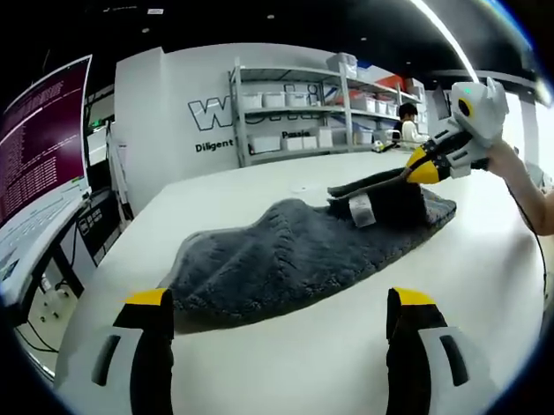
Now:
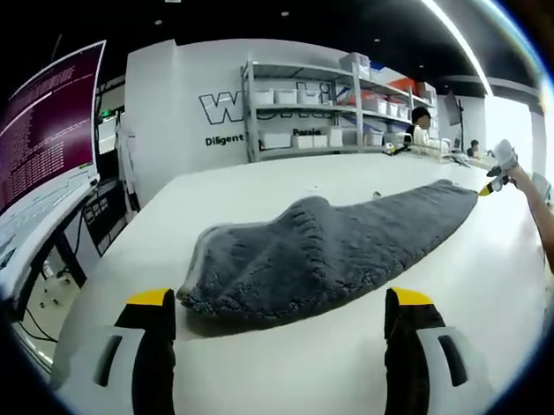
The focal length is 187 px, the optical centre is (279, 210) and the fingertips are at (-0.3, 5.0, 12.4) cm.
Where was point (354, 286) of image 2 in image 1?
[318, 287]
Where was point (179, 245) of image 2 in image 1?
[169, 251]
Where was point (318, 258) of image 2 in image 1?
[285, 258]
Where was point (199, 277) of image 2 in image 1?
[174, 278]
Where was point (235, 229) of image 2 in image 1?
[216, 234]
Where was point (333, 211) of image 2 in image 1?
[310, 212]
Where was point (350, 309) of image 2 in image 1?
[321, 309]
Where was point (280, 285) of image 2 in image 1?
[246, 285]
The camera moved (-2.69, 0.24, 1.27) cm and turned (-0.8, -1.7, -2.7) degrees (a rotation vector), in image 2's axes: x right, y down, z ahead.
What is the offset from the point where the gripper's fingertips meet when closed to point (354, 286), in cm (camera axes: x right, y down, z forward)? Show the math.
In image 1: (318, 287)
Lens distortion: too large to triangulate
Depth by eye ≈ 14.7 cm
Right of the camera ≈ 6.7 cm
Down from the camera ≈ 6.8 cm
Offset = (right, down, depth) − fingertips = (6.7, 6.8, 14.7) − (-0.3, 5.0, 12.4) = (7.0, 1.8, 2.3) cm
Between the fingers? no
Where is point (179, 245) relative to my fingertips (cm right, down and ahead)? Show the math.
In image 1: (169, 251)
Lens distortion: too large to triangulate
Depth by eye ≈ 25.9 cm
Right of the camera ≈ -15.6 cm
Down from the camera ≈ 5.5 cm
Offset = (right, down, depth) − fingertips = (-15.6, 5.5, 25.9) − (-0.3, 5.0, 12.4) = (-15.3, 0.5, 13.5) cm
Between the fingers? no
